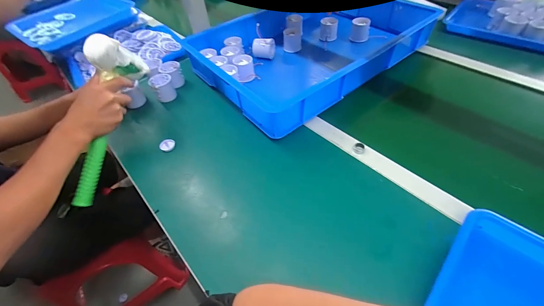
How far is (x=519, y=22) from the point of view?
65.6 cm

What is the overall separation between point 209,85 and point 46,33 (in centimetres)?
55.2

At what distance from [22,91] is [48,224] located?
76.96 inches

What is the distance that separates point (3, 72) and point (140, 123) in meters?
2.018

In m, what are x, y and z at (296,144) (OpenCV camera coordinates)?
(0.051, -0.018, 0.523)

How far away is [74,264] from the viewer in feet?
2.289

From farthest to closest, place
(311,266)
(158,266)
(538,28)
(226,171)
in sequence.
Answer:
(158,266) → (538,28) → (226,171) → (311,266)

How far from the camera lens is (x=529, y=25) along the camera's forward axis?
64.5 cm

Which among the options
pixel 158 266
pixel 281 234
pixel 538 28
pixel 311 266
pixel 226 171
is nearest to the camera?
pixel 311 266

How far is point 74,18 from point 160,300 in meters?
1.060

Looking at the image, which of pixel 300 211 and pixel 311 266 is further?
pixel 300 211

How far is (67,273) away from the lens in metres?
0.690

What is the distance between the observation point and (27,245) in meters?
0.572

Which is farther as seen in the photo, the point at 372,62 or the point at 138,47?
the point at 138,47

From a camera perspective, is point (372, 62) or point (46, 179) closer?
point (46, 179)

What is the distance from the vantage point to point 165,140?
53.6 cm

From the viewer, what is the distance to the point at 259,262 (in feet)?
1.328

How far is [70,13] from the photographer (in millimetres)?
839

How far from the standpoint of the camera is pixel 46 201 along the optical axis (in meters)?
0.419

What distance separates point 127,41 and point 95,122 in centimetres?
47.5

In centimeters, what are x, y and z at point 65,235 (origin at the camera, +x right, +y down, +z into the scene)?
(-53.5, 21.4, 64.3)

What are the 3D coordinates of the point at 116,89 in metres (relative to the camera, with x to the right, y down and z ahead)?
(-0.313, -0.127, 0.499)

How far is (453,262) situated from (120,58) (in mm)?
648
